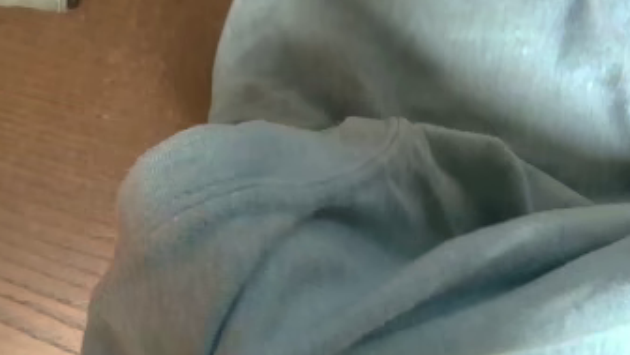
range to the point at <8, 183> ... 22.2 centimeters
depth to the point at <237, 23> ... 22.1 centimeters
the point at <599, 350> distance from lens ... 20.1 centimeters
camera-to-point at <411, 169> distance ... 20.7 centimeters
